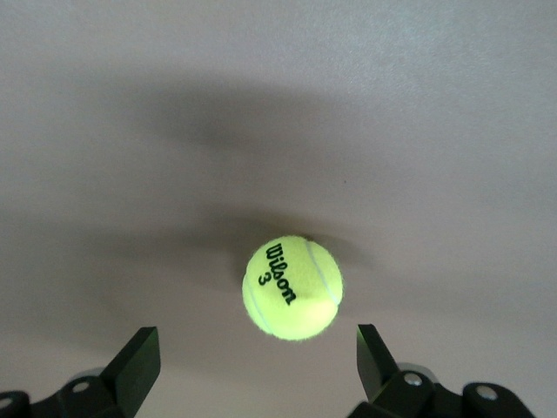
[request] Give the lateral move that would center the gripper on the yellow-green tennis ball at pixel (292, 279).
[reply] 2 cm to the right
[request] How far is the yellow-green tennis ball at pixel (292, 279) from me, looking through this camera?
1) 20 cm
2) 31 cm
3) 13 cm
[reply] 1
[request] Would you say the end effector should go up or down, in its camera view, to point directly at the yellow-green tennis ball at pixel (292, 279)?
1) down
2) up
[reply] 2
